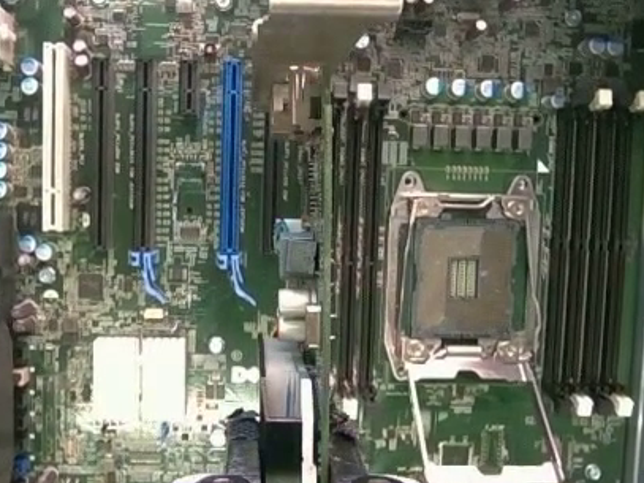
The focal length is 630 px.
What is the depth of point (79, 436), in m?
0.306
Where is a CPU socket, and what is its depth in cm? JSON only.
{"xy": [464, 252], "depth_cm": 30.6}
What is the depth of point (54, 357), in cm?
30.3
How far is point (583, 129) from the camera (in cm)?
30.1
